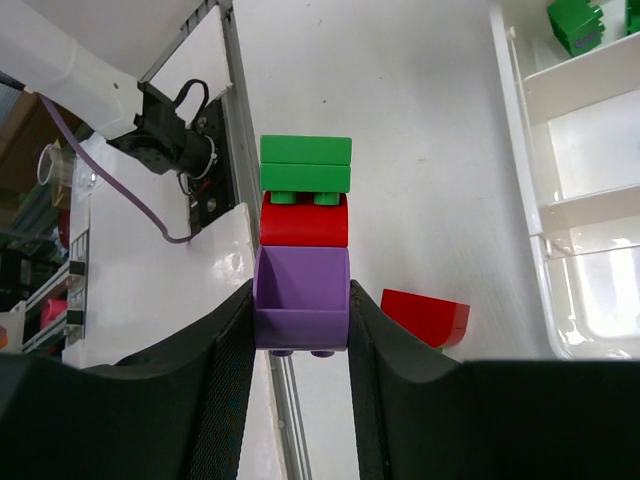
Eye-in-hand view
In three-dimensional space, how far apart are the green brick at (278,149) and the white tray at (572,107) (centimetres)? ~26.0 cm
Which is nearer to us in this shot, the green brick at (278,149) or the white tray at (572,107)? The green brick
